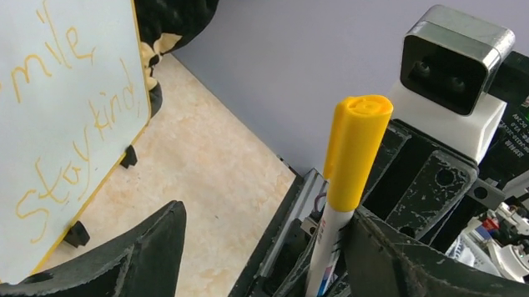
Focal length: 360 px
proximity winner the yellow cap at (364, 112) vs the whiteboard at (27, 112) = yellow cap
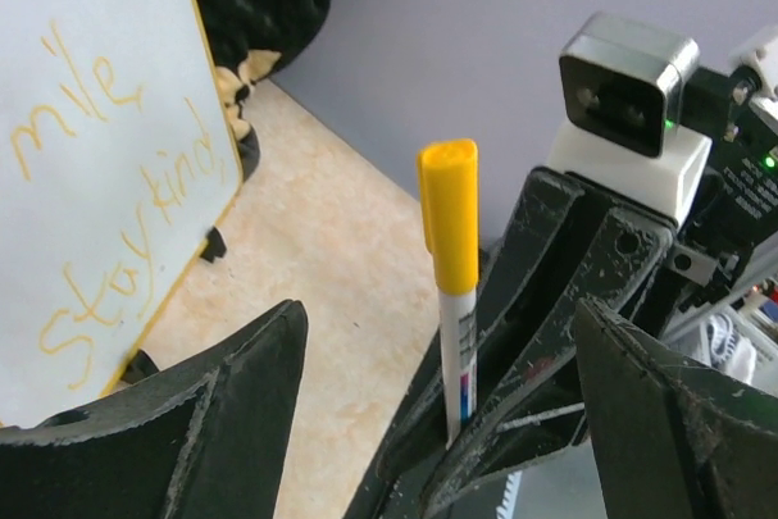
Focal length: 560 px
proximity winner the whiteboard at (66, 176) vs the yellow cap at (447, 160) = yellow cap
